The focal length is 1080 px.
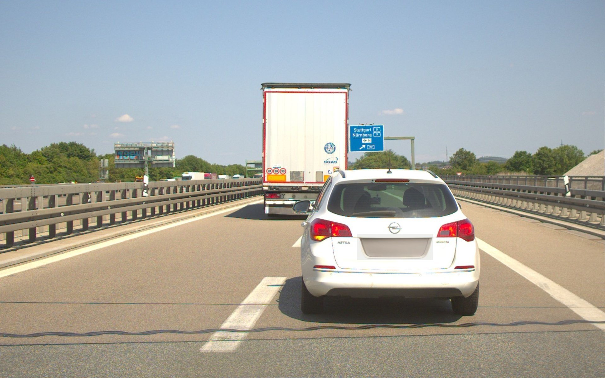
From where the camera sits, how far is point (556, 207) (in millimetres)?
34625

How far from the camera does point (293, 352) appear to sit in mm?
9073

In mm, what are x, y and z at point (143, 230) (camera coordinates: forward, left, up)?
(25365, 3688, -1050)

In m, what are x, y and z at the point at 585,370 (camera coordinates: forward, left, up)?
(8.05, -2.13, -1.38)

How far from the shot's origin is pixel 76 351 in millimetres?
8800

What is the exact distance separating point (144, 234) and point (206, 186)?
57.5 ft

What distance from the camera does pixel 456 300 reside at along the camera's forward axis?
936cm

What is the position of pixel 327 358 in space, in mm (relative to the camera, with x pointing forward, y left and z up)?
(8523, -214, -1362)

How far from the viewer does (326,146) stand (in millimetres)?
31459

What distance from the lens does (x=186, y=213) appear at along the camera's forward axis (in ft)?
112

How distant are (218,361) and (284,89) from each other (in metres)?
23.1

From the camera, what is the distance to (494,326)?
33.5 ft

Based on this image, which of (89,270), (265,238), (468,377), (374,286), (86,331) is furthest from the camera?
(265,238)

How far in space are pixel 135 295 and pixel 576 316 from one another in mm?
5001

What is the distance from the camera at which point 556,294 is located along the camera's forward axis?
1301cm

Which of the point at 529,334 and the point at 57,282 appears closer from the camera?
the point at 529,334

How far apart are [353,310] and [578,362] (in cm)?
245

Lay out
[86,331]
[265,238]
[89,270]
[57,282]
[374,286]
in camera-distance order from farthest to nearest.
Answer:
[265,238] → [89,270] → [57,282] → [86,331] → [374,286]

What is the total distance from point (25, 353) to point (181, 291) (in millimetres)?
4472

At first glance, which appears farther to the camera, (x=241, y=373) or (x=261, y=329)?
(x=261, y=329)

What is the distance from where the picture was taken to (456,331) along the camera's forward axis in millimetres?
9709

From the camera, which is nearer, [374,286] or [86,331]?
[374,286]

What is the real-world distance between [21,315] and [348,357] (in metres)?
3.87
